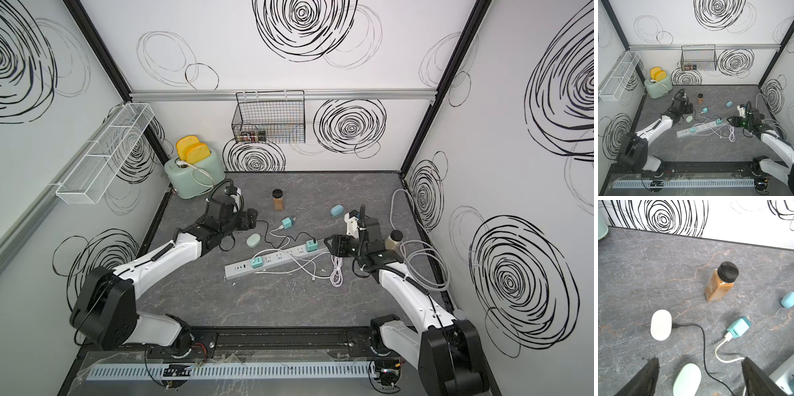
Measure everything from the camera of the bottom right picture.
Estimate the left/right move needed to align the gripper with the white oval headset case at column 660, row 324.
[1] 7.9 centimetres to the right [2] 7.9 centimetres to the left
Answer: [2]
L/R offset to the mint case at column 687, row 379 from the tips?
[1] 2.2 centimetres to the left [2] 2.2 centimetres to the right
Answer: [1]
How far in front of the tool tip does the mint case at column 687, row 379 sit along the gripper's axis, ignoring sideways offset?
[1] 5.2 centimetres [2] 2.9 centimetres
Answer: [1]
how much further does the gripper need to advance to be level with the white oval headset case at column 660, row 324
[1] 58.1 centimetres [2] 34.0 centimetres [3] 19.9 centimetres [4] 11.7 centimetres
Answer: [4]
